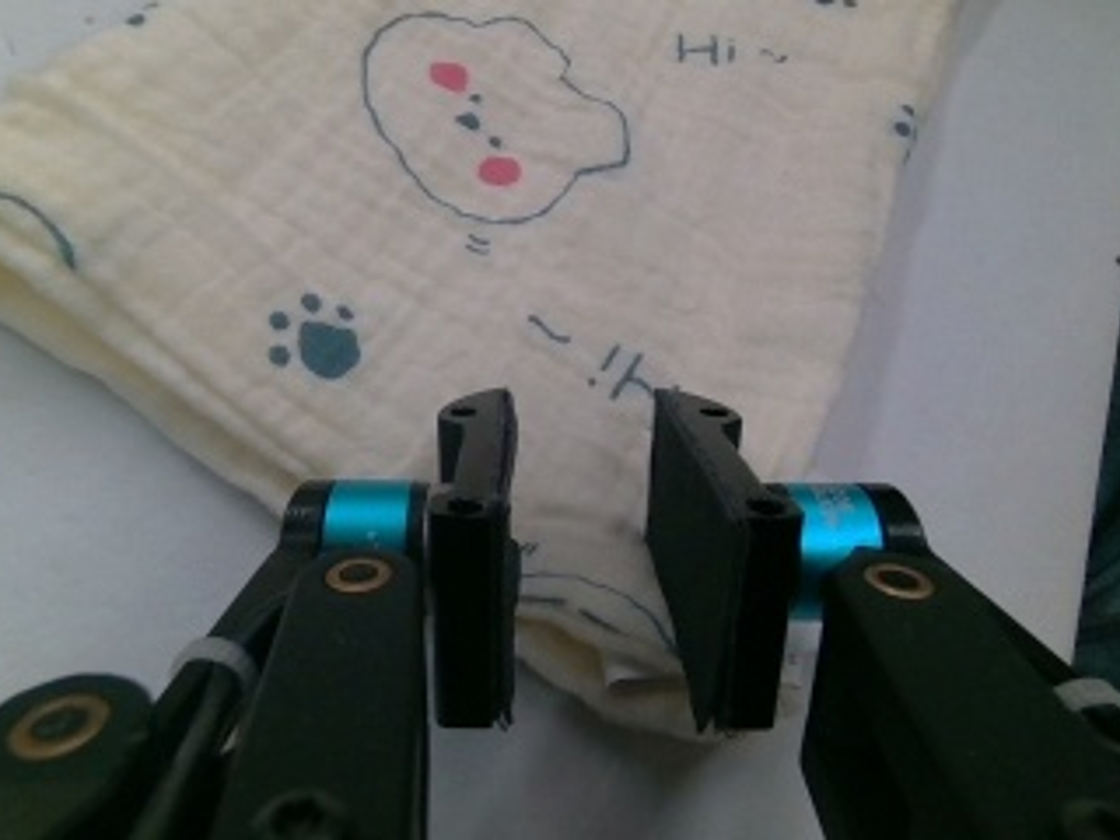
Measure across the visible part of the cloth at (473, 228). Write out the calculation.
True span: about 14.3 cm
Endpoints: (67, 53), (839, 385)
Span in the image = sqrt((839 - 67)^2 + (385 - 53)^2) = 840 px
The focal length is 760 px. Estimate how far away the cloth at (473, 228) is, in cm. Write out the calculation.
Distance = focal length * true span / span in the image = 760 * 14.3 / 840 = 12.9 cm
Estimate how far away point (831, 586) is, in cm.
6.9
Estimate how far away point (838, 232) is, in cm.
15.2
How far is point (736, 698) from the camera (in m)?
0.073
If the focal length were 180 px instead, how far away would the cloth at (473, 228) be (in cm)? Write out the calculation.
Distance = focal length * true span / span in the image = 180 * 14.3 / 840 = 3.1 cm
